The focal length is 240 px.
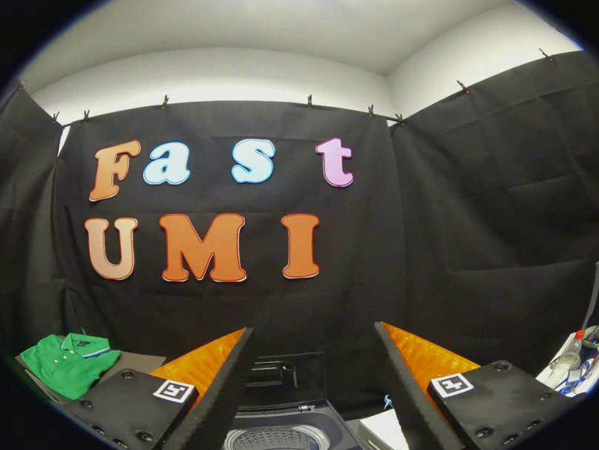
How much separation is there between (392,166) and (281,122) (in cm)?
71.8

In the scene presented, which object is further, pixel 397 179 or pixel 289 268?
pixel 397 179

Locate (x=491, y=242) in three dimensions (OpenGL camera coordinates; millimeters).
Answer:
(824, -77, -799)

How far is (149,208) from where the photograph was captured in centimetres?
100.7

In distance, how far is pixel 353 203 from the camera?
1238 mm

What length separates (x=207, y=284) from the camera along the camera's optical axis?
100.0cm

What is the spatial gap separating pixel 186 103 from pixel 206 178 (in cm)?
67.1

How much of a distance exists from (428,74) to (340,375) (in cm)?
262.4

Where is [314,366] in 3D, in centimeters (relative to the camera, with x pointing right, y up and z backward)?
(3.8, -48.1, -60.5)

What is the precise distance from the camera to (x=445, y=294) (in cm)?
96.0

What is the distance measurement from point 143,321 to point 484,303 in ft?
5.24

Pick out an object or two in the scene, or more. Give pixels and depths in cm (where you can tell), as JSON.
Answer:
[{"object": "white sheet", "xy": [390, 431]}, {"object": "brown table", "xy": [138, 360], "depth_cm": 41.7}, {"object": "perforated metal drum", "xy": [275, 442]}, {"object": "shirt", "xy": [71, 363]}]

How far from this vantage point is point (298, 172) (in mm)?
1207

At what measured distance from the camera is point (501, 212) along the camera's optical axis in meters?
0.77

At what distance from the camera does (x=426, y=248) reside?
1115mm

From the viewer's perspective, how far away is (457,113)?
3.232ft

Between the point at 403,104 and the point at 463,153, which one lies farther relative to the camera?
the point at 403,104

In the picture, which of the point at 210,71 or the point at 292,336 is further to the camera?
the point at 210,71
